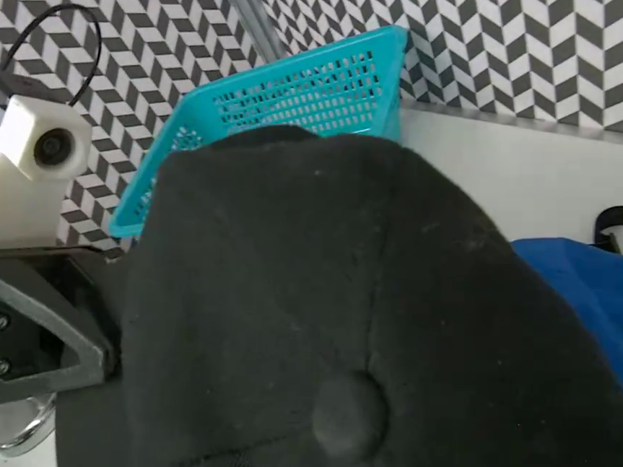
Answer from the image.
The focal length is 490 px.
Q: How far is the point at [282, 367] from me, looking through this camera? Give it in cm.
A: That's 9.9 cm.
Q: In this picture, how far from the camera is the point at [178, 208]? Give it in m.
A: Estimated at 0.118 m.
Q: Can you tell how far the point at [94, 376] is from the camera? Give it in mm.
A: 186 mm from the camera.
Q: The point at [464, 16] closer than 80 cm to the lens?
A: Yes.
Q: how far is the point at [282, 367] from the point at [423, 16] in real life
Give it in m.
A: My estimate is 0.548 m.
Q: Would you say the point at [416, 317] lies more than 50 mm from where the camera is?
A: Yes.
